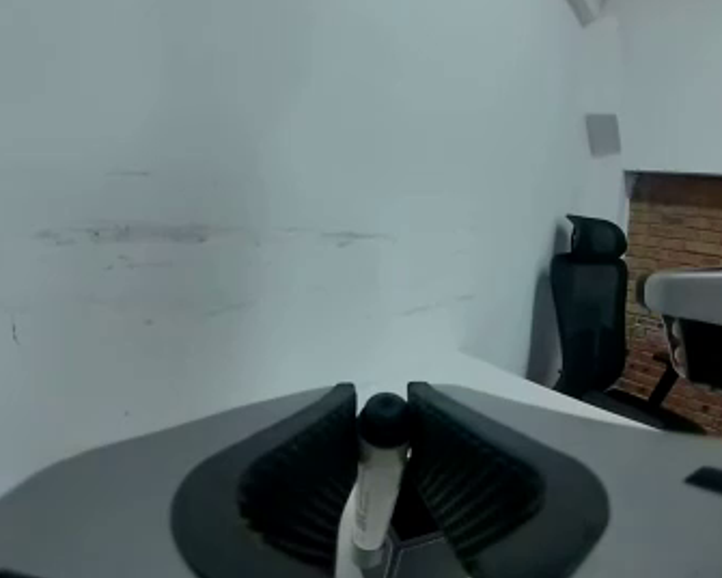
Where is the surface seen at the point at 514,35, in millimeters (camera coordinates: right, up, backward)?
(431, 695, -679)

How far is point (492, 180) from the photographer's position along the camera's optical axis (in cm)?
74.1

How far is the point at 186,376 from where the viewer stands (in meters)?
0.417

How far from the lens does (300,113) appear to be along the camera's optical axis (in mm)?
411

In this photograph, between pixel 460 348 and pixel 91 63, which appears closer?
pixel 91 63

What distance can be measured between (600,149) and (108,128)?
1.735 metres

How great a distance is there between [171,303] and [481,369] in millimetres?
631

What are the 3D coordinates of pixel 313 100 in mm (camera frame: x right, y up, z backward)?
(-72, 270, -416)

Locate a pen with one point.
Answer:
(376, 482)

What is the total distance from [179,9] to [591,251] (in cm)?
134.1

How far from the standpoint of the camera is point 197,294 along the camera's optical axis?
39.9 centimetres

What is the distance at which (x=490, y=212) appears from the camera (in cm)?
76.5

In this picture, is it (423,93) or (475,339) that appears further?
(475,339)

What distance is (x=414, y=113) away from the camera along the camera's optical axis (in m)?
0.534

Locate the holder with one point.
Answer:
[412,570]

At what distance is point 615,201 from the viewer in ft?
4.015

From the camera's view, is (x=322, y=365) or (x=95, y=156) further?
(x=322, y=365)

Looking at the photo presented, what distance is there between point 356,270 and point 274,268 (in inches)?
5.76

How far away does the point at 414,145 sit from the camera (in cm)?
55.6
